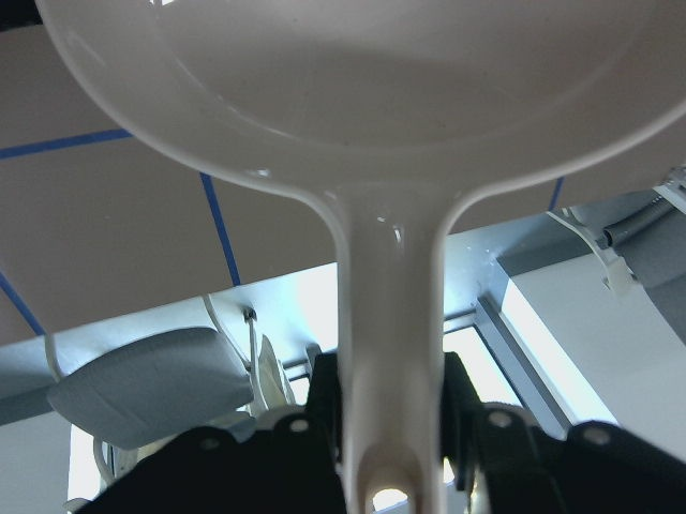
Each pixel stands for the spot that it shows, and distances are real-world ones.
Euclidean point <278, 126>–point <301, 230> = 45.5cm
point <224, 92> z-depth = 18.2cm
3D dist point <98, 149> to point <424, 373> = 46.1cm
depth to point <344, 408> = 13.7cm
